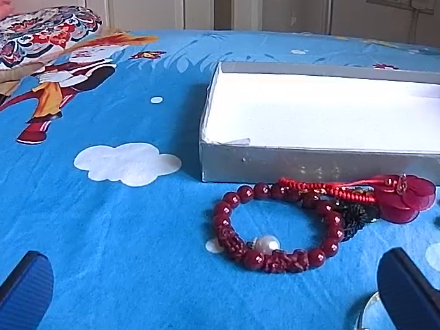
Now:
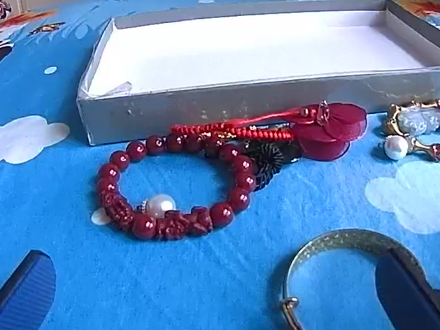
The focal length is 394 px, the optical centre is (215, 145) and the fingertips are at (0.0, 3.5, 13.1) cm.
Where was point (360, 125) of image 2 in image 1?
[429, 198]
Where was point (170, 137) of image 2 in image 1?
[274, 186]
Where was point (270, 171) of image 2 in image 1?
[355, 227]
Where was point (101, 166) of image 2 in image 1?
[215, 203]
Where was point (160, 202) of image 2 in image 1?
[268, 241]
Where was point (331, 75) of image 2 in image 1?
[411, 152]
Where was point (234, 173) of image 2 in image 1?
[327, 225]
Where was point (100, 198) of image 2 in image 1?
[216, 231]
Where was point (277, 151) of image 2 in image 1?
[363, 211]
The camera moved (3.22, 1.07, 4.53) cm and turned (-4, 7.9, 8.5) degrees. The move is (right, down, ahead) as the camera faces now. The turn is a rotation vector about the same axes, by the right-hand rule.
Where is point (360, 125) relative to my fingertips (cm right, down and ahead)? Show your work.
Match in image 1: (429, 198)
Lens distortion: too large to triangulate
Depth ≈ 21.0 cm
Right of the camera ≈ 8.1 cm
Down from the camera ≈ -1.1 cm
From the fingertips = (right, down, depth) − fingertips = (8.1, -1.1, 21.0) − (0.0, 3.5, 13.1) = (8.1, -4.6, 7.9) cm
Is that point where the fingertips would close? no
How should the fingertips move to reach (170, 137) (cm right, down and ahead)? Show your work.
Match in image 1: (274, 186)
Lens distortion: small
With the camera's turn undone = (274, 186) rotated by (4, -7.9, -8.5) degrees = (223, 153)
Parallax in x = 223 − 170 = 53 px
Pixels from centre = 223 − 215 = 8 px
Depth = (focal length × move right − pixels from centre × move ahead) / parallax = (394 × 3.22 − 8 × 4.53) / 53 = (1268.68 − 36.24) / 53 = 1232.44 / 53 = 23.3 cm
Right of the camera = (x − centre x) × depth / focal length = (170 − 215) × 23.3 / 394 = -2.7 cm
Down from the camera = (y − centre y) × depth / focal length = (137 − 145) × 23.3 / 394 = -0.5 cm
From the fingertips = (right, down, depth) − fingertips = (-2.7, -0.5, 23.3) − (0.0, 3.5, 13.1) = (-2.7, -4.0, 10.2) cm
Is that point where the fingertips would close? no
